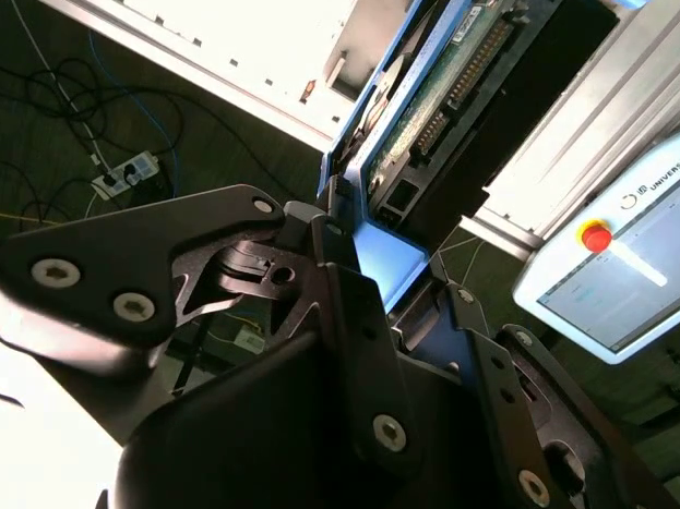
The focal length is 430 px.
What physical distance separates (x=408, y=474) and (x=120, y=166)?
1493 millimetres

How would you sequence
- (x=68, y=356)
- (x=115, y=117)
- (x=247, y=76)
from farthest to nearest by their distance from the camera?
1. (x=115, y=117)
2. (x=247, y=76)
3. (x=68, y=356)

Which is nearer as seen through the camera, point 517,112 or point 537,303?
point 517,112

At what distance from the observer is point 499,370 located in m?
0.095

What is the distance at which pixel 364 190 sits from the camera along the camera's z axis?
0.147 meters

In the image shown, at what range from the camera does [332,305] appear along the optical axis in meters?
0.087

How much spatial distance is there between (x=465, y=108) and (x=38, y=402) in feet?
0.369

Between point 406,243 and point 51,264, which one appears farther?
point 406,243

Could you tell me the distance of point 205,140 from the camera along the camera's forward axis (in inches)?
51.85

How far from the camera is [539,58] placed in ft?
0.341

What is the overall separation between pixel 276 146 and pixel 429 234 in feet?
4.125

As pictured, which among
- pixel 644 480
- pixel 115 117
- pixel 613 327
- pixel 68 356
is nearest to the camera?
pixel 68 356

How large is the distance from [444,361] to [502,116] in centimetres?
6.5

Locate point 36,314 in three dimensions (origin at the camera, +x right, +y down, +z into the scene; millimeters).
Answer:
(-43, 9, 61)

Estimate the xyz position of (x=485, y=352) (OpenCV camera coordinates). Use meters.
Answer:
(0.033, 0.023, 0.099)

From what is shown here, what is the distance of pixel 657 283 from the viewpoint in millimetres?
533

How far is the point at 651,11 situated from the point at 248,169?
112.2 centimetres

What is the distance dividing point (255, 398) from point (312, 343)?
1.9cm

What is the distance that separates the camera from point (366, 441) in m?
0.063

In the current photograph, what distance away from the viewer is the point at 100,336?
6.2 cm

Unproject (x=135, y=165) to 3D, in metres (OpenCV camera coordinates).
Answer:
(-0.638, -0.280, 1.341)

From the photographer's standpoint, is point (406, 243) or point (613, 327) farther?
point (613, 327)

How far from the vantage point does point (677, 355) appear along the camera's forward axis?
5.645 ft
